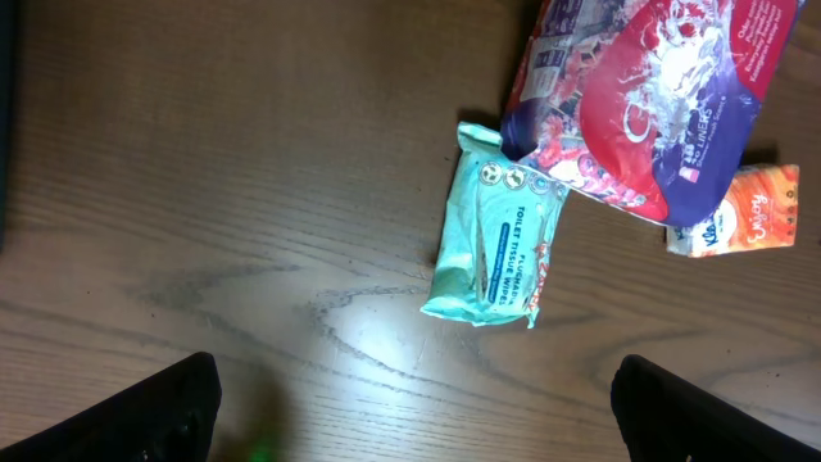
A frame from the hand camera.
### How far should the hand move laterally to line up with the teal wipes pack (cm)? A rough figure will do.
Right by 5cm.

### How far should the hand move laterally to line up with the orange packet (cm)? A rough figure will do.
Right by 21cm.

### Distance from the jaw tips to the teal wipes pack along the approach axis (cm)? A rough figure will do.
Roughly 16cm.

### how far forward must the claw go to be level with the orange packet
(Unit: cm) A rough figure will do.
Roughly 17cm.

